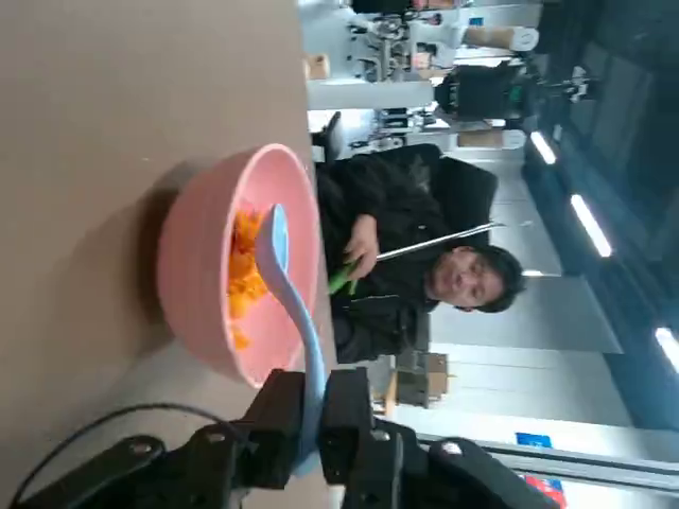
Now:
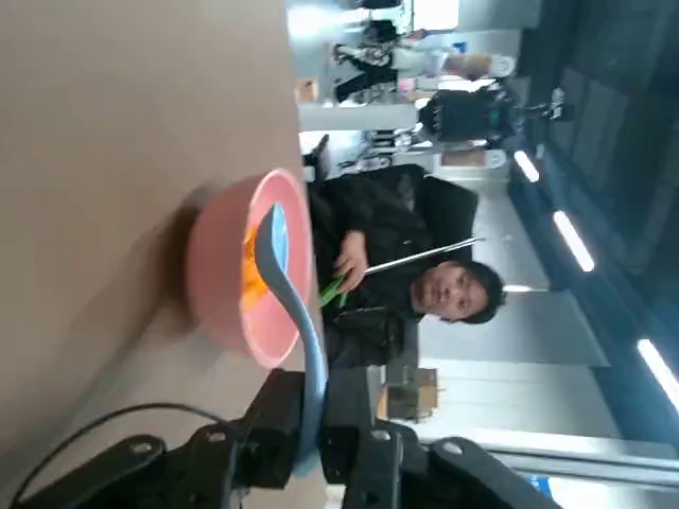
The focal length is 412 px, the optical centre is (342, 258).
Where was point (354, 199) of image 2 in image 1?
[366, 182]
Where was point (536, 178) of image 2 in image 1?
[553, 160]
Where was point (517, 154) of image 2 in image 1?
[534, 135]
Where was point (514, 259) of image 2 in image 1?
[525, 242]
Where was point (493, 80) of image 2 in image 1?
[516, 54]
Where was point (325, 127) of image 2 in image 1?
[335, 106]
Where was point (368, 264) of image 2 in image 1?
[380, 250]
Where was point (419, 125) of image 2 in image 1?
[434, 104]
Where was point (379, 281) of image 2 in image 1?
[391, 268]
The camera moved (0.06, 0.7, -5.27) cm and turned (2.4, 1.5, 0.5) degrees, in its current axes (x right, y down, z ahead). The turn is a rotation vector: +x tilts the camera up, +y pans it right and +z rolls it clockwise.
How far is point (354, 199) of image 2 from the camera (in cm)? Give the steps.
In image 1: (366, 182)
Lens distortion: small
Corrected for the turn = (366, 182) rotated by (-2.4, -1.5, -0.5) degrees = (354, 200)
Shift in y = 200 - 199 = 1 px, too small to triangulate
Depth ≈ 117.2 cm
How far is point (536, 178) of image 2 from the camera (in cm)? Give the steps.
In image 1: (553, 160)
Lens distortion: small
Corrected for the turn = (553, 160) rotated by (-2.4, -1.5, -0.5) degrees = (537, 177)
Shift in x = 537 - 536 = 1 px, too small to triangulate
Depth ≈ 687.8 cm
